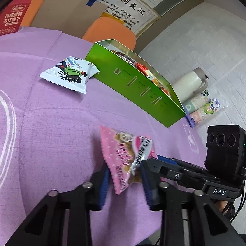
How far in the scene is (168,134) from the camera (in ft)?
0.987

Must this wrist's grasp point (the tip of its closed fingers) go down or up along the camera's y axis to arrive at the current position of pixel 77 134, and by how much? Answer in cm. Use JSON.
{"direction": "up", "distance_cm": 3.2}

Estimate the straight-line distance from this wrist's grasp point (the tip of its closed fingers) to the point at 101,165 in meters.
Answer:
0.029

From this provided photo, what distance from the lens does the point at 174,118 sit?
0.952ft

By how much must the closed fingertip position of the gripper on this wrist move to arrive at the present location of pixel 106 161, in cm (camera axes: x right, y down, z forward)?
(-1.8, -1.1, -2.5)

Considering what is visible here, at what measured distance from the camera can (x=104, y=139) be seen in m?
0.116

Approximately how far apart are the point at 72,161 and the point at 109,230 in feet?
0.283

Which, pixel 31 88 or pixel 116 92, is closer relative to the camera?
pixel 31 88

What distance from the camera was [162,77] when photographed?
41.4cm

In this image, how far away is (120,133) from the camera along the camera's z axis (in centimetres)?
12.5

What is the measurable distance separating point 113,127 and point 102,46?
15.5 cm

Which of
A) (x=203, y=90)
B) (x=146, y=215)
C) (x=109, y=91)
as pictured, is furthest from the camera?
(x=203, y=90)

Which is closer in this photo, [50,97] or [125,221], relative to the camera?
[125,221]

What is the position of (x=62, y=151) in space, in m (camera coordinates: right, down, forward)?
(-0.065, 0.029, 0.110)

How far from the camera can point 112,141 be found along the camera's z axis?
0.117m

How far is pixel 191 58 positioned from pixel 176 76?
0.189 metres

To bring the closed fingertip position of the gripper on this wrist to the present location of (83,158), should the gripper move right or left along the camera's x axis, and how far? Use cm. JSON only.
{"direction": "left", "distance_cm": 4.7}

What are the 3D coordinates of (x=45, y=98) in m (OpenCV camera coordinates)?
(-0.104, -0.035, 0.130)

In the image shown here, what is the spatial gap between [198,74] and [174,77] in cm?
24.9

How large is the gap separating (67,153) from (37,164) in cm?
3.7

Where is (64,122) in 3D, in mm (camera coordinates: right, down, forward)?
(-72, -2, 132)

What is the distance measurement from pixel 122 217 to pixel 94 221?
35 millimetres

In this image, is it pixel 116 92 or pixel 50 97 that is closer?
pixel 50 97

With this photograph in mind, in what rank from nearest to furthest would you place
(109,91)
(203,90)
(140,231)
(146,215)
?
(140,231), (146,215), (109,91), (203,90)

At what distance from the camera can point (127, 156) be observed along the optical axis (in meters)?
0.111

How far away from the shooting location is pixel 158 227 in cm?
11.4

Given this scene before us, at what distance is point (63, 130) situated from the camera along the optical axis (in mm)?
124
